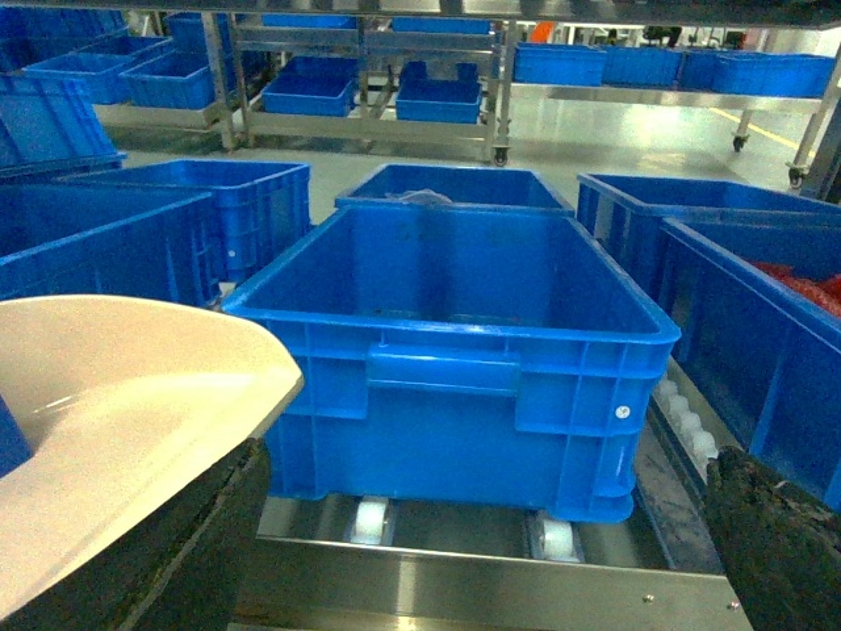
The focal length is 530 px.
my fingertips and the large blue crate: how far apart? approximately 9.8 inches
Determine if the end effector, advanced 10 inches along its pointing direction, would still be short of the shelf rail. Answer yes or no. no
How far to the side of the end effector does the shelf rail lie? 1.4 inches right
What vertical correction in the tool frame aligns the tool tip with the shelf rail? 10.1 inches down
